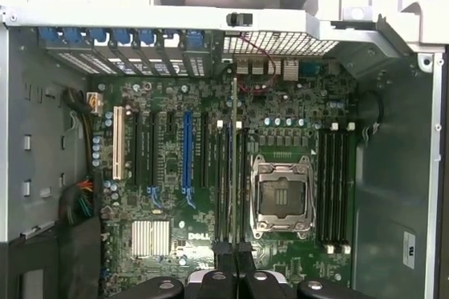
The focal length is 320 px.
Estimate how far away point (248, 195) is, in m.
0.39
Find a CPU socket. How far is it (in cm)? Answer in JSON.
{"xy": [281, 187], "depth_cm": 38.7}
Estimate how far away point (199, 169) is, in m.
0.39
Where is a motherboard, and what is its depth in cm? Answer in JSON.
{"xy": [248, 144], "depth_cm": 38.8}
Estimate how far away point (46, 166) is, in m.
0.29
